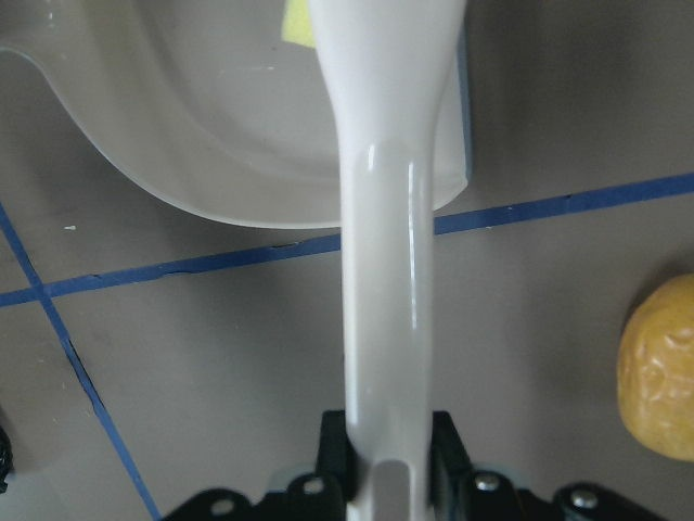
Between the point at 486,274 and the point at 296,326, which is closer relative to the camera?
the point at 486,274

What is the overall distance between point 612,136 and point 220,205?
183 millimetres

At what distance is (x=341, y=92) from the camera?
0.121 metres

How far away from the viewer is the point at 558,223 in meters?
0.258

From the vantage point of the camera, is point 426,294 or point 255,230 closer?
point 426,294

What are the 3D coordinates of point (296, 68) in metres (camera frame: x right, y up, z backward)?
(-0.026, 0.095, -0.248)

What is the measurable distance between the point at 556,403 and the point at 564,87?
0.182m

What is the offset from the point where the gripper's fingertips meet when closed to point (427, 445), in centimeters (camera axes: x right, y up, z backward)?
(0.9, 1.0, 2.8)

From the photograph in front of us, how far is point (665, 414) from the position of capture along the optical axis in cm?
23.1

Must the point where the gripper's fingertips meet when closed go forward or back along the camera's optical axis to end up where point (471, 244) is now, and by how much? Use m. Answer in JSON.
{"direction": "forward", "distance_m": 0.111}

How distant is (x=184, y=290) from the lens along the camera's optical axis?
321mm

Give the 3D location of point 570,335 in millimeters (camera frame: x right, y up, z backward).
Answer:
(125, -41, -283)

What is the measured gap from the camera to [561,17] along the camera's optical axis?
0.220 m

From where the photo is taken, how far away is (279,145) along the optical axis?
0.873 ft

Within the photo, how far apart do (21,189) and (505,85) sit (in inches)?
11.49

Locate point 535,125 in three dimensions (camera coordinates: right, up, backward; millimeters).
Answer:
(89, 65, -241)

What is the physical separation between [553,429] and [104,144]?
0.959 ft

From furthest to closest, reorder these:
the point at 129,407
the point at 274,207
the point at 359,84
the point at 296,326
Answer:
the point at 129,407 → the point at 296,326 → the point at 274,207 → the point at 359,84

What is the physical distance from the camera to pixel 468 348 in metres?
0.299

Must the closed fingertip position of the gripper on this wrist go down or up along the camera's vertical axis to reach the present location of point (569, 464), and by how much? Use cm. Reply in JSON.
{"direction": "down", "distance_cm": 7.1}

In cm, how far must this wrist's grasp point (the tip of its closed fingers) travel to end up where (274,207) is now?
11.5

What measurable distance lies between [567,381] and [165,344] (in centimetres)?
25.8

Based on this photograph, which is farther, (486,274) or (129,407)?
(129,407)

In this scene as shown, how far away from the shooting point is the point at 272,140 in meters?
0.266

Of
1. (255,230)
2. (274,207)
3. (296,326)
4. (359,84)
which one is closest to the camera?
(359,84)

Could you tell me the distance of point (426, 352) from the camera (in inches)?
5.03

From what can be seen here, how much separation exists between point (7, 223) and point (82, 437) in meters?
0.182
